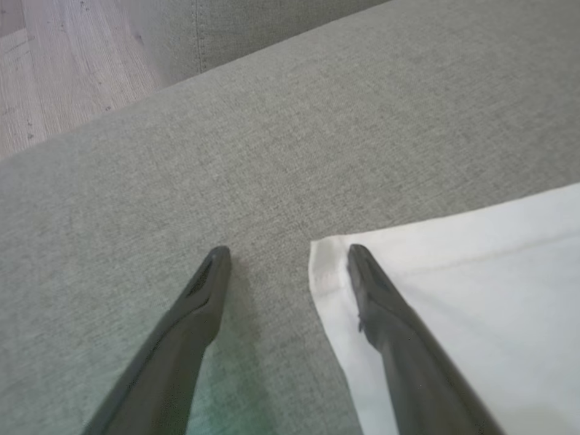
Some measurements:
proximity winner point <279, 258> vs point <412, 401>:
Point <412, 401>
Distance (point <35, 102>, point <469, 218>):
85 centimetres
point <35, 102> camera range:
64 centimetres
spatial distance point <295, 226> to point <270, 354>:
5 centimetres
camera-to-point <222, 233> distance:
12 centimetres
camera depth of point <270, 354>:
9 centimetres
